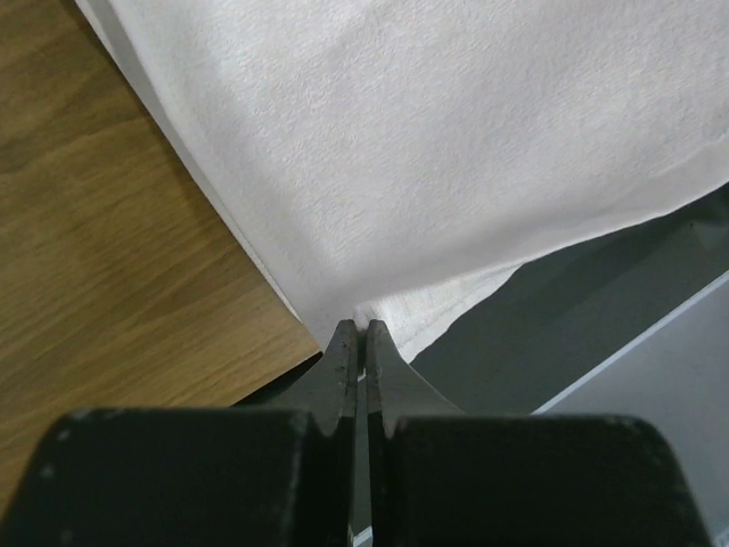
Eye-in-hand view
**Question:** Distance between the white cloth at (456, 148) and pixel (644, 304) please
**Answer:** 203 millimetres

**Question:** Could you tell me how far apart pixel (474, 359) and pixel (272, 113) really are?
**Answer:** 179 millimetres

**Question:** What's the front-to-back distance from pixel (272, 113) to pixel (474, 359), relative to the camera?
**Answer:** 90 millimetres

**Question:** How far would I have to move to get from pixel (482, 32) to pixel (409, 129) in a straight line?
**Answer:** 50 millimetres

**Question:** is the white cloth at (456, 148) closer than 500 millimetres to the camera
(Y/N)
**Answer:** Y

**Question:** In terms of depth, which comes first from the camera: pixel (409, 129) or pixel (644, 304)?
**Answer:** Pixel (409, 129)

